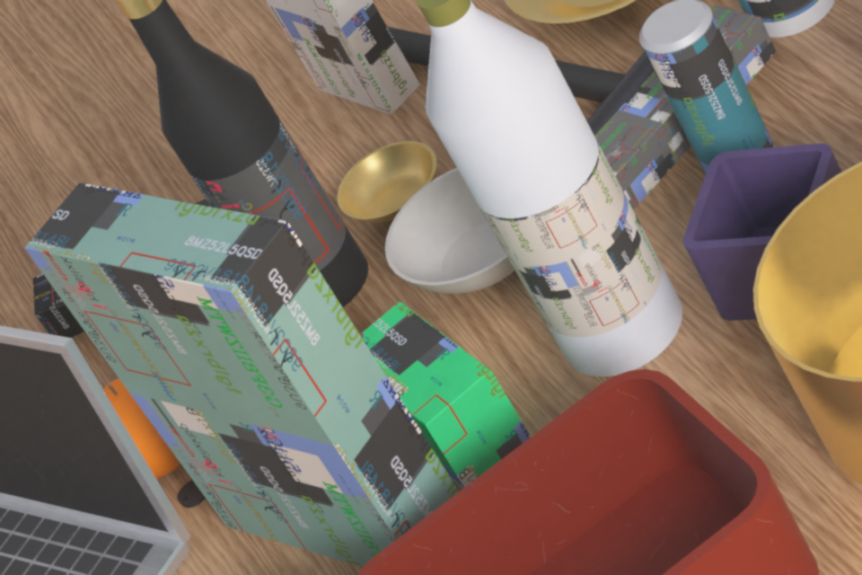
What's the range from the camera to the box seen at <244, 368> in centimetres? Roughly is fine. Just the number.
171
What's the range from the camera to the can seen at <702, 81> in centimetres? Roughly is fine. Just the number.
190
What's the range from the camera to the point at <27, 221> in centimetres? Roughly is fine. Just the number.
231
